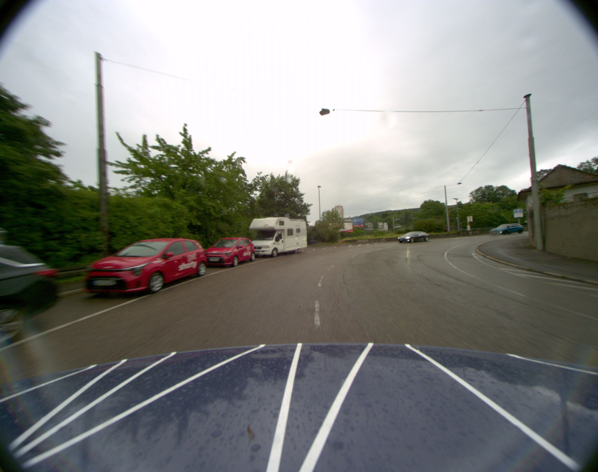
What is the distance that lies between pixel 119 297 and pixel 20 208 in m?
5.60

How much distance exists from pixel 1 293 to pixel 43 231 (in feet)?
19.2

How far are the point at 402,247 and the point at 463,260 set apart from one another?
430 inches

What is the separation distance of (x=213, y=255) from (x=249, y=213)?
44.9 ft

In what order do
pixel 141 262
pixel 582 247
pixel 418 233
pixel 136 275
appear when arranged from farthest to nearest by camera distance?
1. pixel 418 233
2. pixel 582 247
3. pixel 141 262
4. pixel 136 275

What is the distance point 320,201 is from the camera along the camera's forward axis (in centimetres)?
4537

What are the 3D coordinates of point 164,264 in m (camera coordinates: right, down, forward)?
(-3.95, 0.77, 6.11)

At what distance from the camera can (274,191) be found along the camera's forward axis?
2638cm

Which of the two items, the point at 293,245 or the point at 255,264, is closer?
the point at 255,264

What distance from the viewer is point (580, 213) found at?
34.6 ft

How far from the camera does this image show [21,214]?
6.37m

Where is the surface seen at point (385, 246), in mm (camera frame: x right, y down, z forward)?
(11157, 1117, 27351)

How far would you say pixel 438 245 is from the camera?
85.6ft

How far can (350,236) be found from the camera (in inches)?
1728

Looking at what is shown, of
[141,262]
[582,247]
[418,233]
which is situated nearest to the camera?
[141,262]

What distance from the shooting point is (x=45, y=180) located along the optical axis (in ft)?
20.3

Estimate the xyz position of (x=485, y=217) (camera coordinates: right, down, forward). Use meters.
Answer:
(49.16, -5.45, 55.62)

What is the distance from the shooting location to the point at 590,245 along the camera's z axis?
9932 millimetres

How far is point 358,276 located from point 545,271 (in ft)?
28.7

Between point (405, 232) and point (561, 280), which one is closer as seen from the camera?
point (561, 280)

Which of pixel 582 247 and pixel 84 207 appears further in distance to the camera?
pixel 582 247

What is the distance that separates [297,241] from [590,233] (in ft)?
52.3

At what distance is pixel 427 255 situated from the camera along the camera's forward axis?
17.4 m
